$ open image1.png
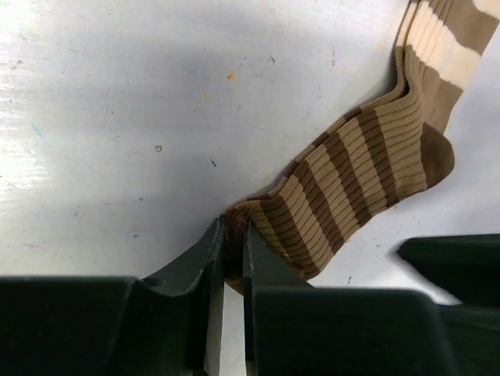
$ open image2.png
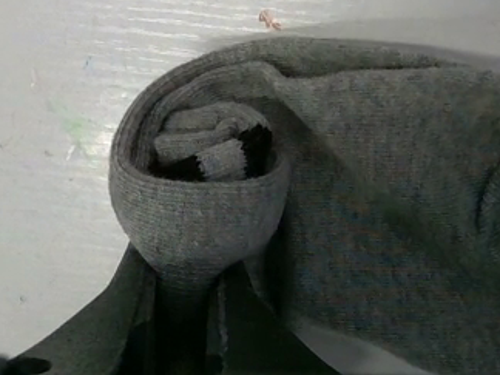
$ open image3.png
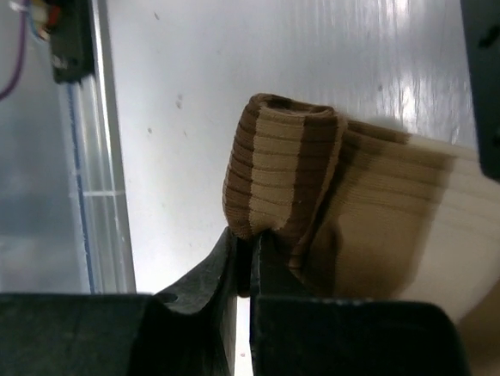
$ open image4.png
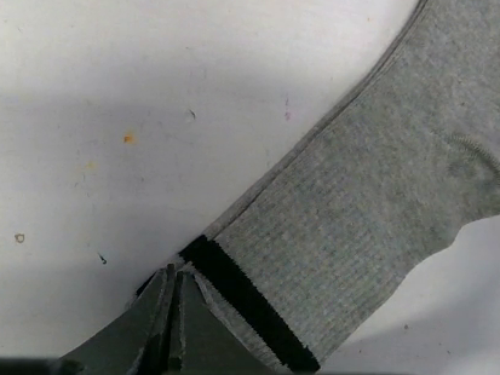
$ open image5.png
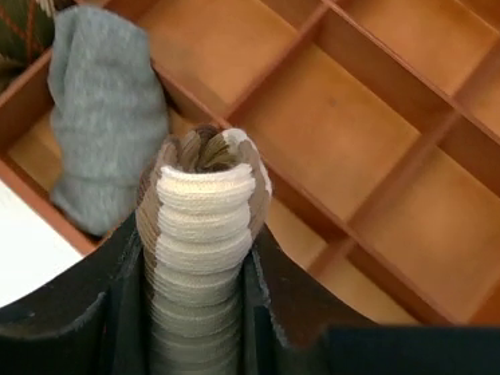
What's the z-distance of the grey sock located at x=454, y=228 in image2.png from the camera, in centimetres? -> 13.2 centimetres
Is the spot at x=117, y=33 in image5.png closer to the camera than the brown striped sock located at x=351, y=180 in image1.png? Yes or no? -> no
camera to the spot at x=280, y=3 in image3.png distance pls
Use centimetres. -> 16.0 centimetres
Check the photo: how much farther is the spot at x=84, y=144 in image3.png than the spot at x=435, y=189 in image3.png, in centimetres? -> 19.9 centimetres
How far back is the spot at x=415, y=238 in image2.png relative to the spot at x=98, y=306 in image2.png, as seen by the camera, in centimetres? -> 3.9 centimetres
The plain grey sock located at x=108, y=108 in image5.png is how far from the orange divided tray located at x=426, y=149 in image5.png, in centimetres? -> 15.3 centimetres
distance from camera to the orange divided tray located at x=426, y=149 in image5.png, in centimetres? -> 25.6 centimetres
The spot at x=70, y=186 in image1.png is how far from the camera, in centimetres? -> 11.6 centimetres
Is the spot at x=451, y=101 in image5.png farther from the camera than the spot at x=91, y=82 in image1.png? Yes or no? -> yes
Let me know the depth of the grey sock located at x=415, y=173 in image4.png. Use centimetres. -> 20.1 centimetres
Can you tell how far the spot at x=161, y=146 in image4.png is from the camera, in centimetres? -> 14.8 centimetres
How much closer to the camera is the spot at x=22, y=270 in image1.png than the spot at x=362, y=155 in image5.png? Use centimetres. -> 18.2 centimetres
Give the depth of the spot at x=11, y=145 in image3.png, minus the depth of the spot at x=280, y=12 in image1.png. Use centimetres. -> 35.4 centimetres
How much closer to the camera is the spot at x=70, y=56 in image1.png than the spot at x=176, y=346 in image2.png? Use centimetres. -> 2.2 centimetres
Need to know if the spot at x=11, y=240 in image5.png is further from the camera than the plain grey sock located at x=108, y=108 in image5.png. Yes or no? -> yes
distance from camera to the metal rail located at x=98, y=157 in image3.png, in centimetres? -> 30.6 centimetres
